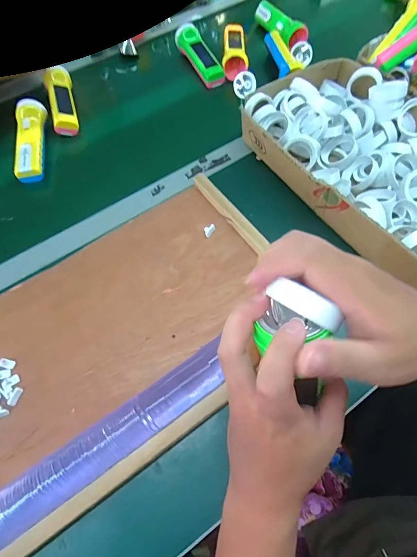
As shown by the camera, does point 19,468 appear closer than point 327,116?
Yes

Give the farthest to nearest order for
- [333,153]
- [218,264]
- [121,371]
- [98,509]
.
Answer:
[333,153] → [218,264] → [121,371] → [98,509]

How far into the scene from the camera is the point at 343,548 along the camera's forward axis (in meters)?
0.41

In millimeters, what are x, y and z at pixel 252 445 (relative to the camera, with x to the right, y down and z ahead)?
(28, 107, 222)

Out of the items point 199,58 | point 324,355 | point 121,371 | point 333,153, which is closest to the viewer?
point 324,355

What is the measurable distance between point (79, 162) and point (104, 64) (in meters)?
0.27

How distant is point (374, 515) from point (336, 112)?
55.1 centimetres

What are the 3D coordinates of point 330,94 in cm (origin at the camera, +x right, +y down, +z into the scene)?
(20.5, -30.9, 58.1)

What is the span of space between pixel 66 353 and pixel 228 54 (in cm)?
64.0

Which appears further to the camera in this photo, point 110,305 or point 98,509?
point 110,305

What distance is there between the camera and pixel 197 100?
70.1cm

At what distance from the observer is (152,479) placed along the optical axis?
0.38 meters

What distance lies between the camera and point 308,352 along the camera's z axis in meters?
0.18

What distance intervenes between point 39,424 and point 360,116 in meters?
0.62

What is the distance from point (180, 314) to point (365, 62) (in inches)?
20.73

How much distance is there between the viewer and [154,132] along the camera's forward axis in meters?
0.74

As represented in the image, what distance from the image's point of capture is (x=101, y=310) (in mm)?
459

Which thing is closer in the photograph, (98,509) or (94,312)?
(98,509)

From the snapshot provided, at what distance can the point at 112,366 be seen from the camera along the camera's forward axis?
427mm

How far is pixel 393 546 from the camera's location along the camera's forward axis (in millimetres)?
376

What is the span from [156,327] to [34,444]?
0.19 metres

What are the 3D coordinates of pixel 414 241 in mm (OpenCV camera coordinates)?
(258, -47, 433)

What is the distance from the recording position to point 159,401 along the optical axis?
14.14 inches
